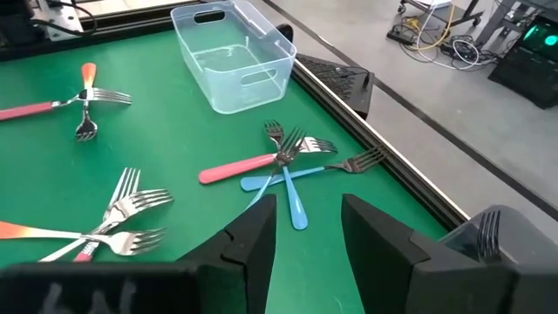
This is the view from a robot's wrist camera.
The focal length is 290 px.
[request] Would the gripper have to move left or right to meet the fork located at (355, 165)?
[reply] right
[request] Along the direction of approach, how far does the fork located at (355, 165) lie ahead of the tips? Give it in mm. Just the number.
[reply] 270
